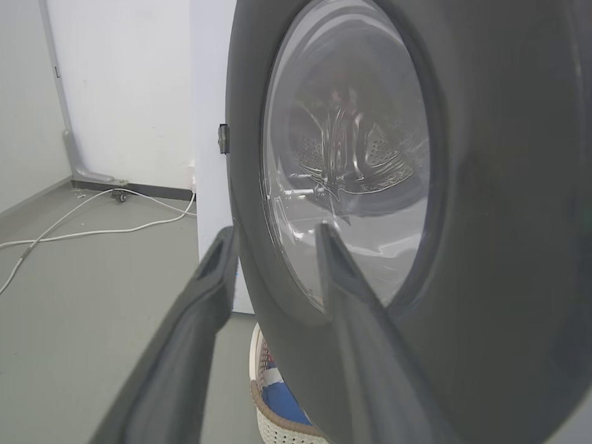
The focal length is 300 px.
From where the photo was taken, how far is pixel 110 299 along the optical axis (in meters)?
0.758

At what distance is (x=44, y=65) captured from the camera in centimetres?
95.3

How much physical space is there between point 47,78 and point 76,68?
0.326 ft

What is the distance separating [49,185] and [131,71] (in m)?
0.516

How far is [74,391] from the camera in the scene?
55.7 cm

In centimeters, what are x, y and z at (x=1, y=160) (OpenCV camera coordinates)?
(-89.3, -18.5, 86.0)

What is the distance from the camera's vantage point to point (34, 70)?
3.004ft

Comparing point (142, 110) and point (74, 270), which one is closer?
point (74, 270)

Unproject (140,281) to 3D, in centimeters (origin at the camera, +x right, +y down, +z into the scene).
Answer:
(-42.6, 16.3, 82.1)

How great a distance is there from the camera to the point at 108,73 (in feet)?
3.291

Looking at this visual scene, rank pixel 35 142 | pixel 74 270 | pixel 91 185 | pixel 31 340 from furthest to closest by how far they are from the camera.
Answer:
1. pixel 91 185
2. pixel 35 142
3. pixel 74 270
4. pixel 31 340

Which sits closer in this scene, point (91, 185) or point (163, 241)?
point (163, 241)

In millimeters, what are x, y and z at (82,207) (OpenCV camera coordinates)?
(-810, -54, 1116)

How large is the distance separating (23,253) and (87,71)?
0.639 metres

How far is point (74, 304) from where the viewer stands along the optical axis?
73.0cm

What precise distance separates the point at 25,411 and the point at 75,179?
94.8cm

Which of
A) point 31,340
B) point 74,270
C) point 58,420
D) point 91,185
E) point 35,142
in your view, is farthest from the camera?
point 91,185

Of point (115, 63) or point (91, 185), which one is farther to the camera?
point (91, 185)

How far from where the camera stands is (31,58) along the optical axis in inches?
35.28

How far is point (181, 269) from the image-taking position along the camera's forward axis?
0.880 meters

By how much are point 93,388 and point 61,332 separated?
0.182 meters

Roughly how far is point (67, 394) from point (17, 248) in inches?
23.11

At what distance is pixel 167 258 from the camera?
0.913 m
